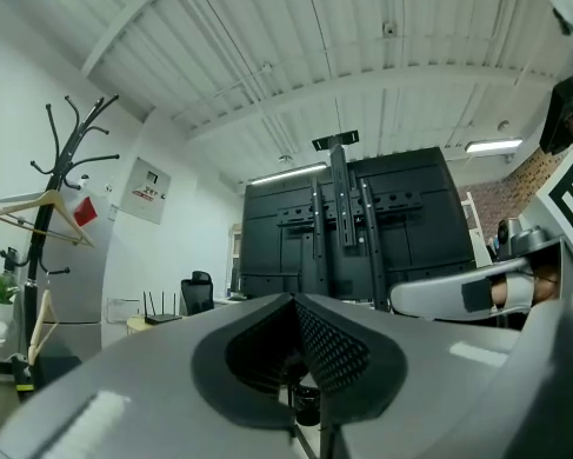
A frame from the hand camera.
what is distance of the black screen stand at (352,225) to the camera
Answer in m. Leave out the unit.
0.70

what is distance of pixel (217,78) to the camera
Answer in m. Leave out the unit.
1.35

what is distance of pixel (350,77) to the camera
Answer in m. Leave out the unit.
1.31

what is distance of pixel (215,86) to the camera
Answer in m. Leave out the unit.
1.44

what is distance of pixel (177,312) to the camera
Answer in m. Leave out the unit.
1.75

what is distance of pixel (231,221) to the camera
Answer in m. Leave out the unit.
3.07

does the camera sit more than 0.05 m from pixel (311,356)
Yes

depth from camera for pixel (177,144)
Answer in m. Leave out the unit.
1.85

